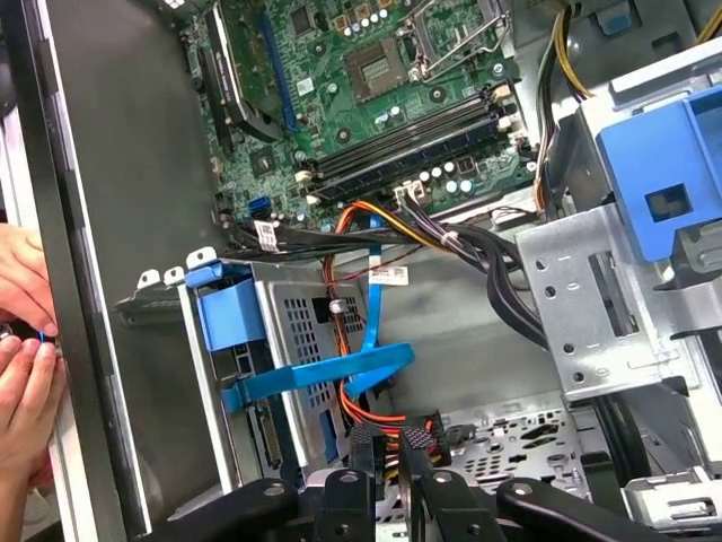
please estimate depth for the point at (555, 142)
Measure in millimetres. 185 millimetres
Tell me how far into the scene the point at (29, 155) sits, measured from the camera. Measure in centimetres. 23.2 centimetres
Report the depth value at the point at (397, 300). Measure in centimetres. 34.5 centimetres
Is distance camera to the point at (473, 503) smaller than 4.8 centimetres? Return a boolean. false
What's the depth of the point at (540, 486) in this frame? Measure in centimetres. 10.8 centimetres
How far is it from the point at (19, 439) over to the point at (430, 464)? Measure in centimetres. 46.9 centimetres
